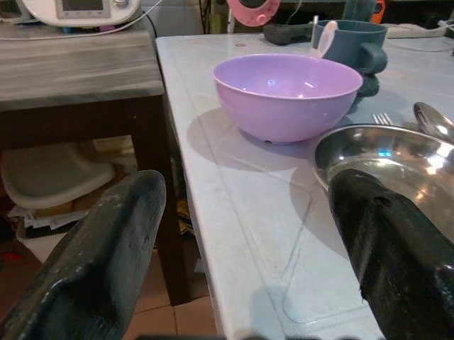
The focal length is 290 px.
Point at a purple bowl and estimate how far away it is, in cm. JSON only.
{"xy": [264, 103], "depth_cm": 23.1}
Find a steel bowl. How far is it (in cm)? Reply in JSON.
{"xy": [412, 162], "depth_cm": 24.0}
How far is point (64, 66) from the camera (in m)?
0.49
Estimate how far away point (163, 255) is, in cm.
72.2
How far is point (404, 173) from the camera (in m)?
0.24
